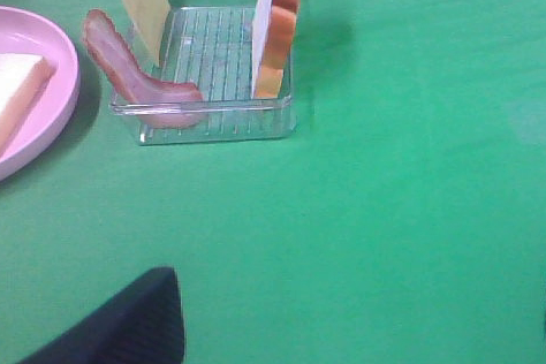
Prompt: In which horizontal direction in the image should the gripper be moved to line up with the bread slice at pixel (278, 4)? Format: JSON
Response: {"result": "left"}

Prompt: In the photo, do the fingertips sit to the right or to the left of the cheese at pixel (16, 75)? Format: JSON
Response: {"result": "right"}

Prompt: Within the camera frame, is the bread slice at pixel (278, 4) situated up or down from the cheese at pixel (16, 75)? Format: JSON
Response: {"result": "up"}

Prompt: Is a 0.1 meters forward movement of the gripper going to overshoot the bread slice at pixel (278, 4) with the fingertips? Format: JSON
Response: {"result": false}

